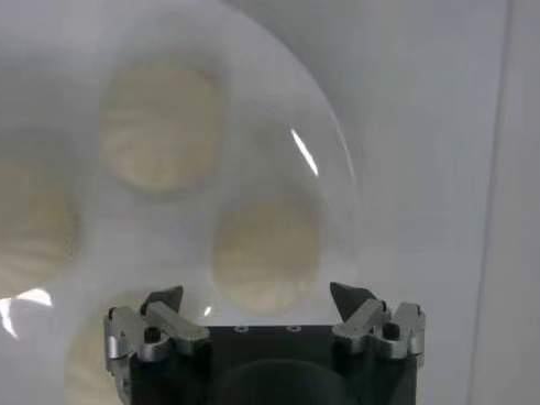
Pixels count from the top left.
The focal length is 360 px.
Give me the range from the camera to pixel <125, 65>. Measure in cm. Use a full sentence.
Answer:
The distance from the camera to pixel <125, 65> is 21.9 centimeters.
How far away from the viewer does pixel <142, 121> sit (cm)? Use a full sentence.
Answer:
Pixel <142, 121> lies at roughly 23.1 centimeters from the camera.
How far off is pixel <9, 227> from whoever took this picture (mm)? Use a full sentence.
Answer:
Along the camera's viewing axis, pixel <9, 227> is 204 millimeters out.
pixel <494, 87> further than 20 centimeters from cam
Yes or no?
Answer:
yes
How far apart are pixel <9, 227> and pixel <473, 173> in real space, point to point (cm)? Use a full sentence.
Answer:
In the real scene, pixel <9, 227> and pixel <473, 173> are separated by 37.9 centimeters, point to point.
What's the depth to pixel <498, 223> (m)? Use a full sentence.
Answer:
Pixel <498, 223> has a depth from the camera of 0.364 meters.
